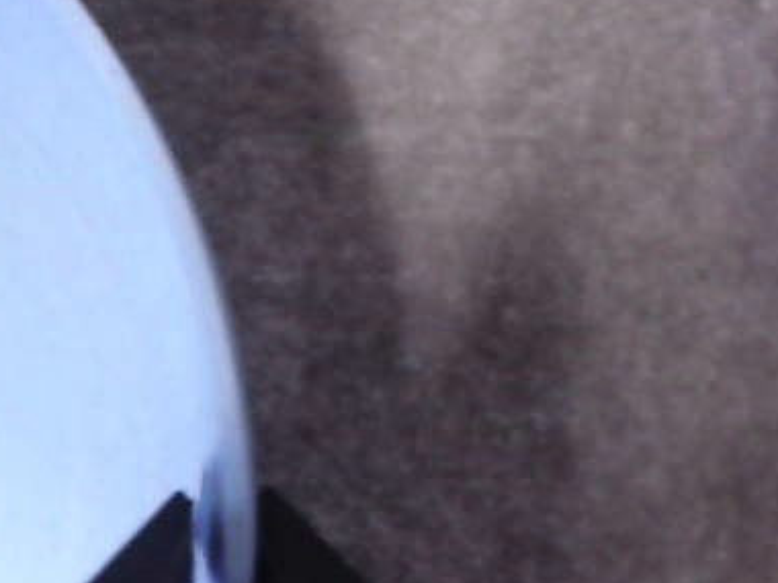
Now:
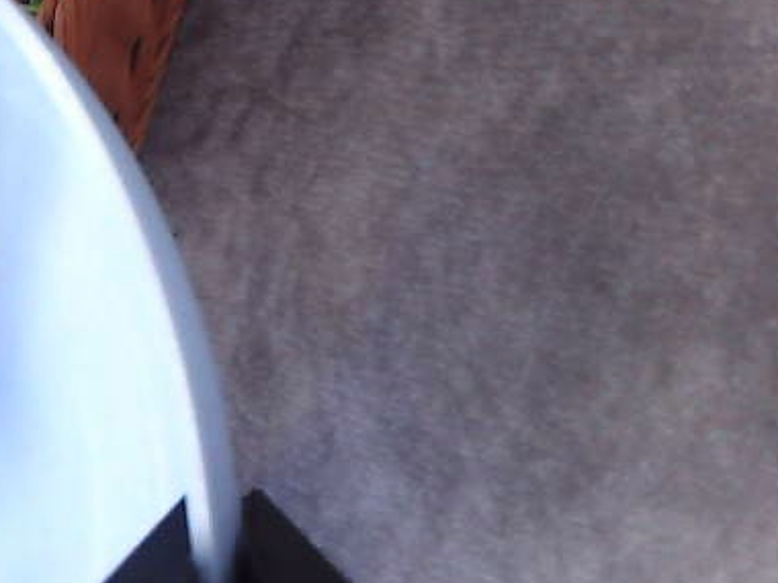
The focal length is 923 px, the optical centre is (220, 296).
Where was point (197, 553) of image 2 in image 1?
on the gripper
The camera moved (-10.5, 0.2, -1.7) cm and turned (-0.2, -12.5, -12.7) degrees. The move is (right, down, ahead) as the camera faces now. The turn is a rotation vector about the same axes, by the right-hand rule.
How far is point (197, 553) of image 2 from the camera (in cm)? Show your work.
Same point in image 1: it moves with the camera, so can't triangulate
Depth by eye ≈ 10.2 cm
